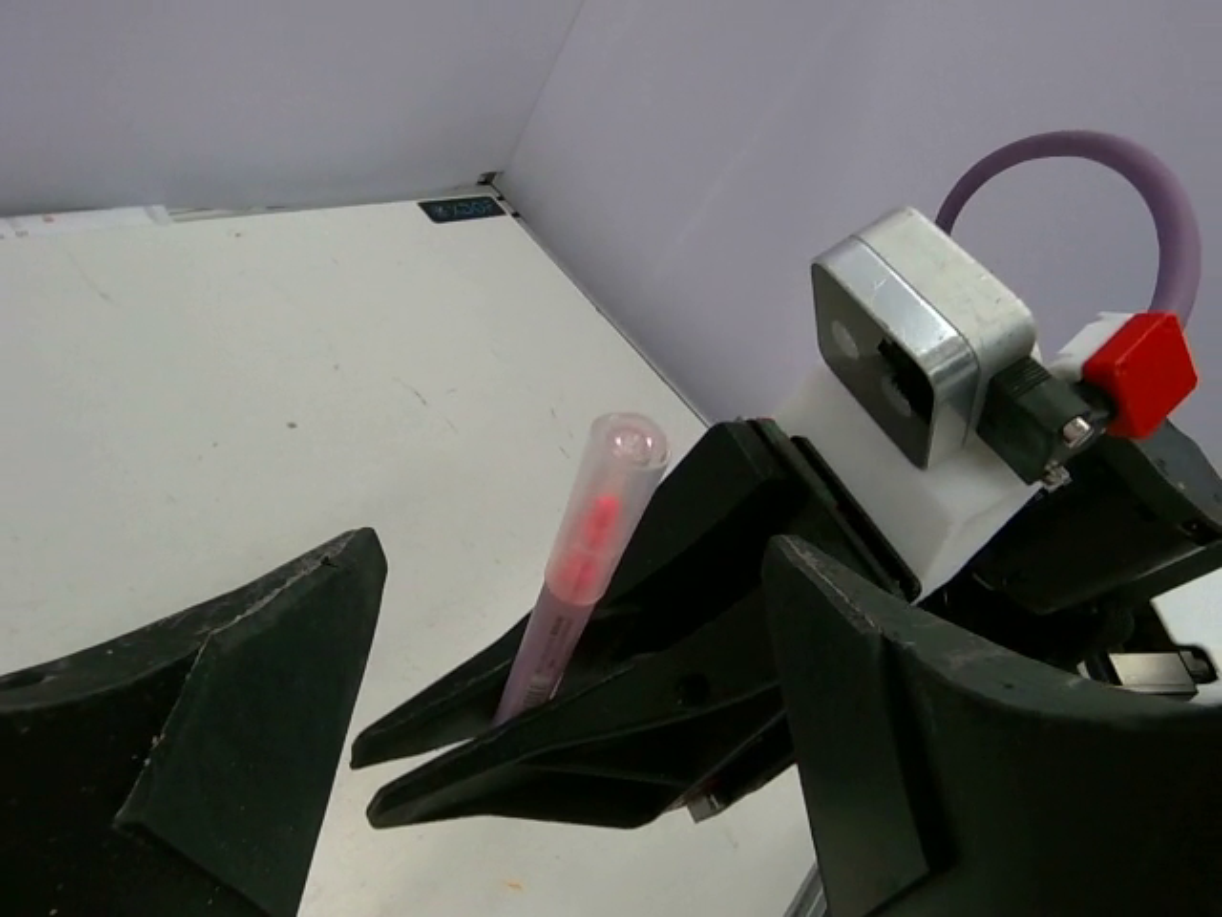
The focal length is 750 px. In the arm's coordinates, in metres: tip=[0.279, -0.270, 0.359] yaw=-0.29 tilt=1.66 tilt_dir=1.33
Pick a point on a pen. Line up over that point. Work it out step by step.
Pen: at (625, 457)
Where the gripper would land: (481, 659)
Gap right in the picture ~ -0.008 m, ignoring height (the point only appears right of the landing spot because of the viewpoint)
Gap up in the picture ~ -0.011 m, ignoring height (the point only appears above the landing spot because of the viewpoint)
Picture right, in the arm's axes = (cos(yaw), sin(yaw)) = (cos(-0.29), sin(-0.29)) = (0.958, -0.286)
Picture up, in the arm's axes = (-sin(yaw), cos(yaw)) = (0.286, 0.958)
Move = gap right * picture right + gap up * picture up = -0.008 * (0.958, -0.286) + (-0.011) * (0.286, 0.958) = (-0.011, -0.008) m
Goal = tip + move = (0.279, -0.270) + (-0.011, -0.008) = (0.268, -0.278) m
Distance to move = sqrt((-0.011)**2 + (-0.008)**2) = 0.014 m
Lined up already (within 0.02 m)? 0.014 < 0.02, so yes
